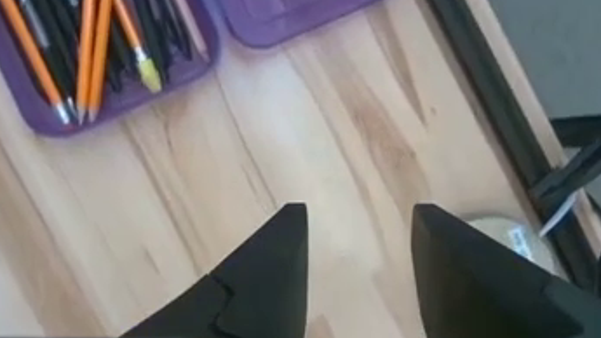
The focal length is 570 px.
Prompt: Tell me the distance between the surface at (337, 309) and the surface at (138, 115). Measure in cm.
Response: 20.2 centimeters

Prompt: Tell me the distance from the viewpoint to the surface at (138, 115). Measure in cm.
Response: 40.4 centimeters

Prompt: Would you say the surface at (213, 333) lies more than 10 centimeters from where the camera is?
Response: no

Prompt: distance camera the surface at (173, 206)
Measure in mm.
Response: 410 millimeters

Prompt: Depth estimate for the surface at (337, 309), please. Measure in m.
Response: 0.427 meters

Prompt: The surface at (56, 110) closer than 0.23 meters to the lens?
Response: no

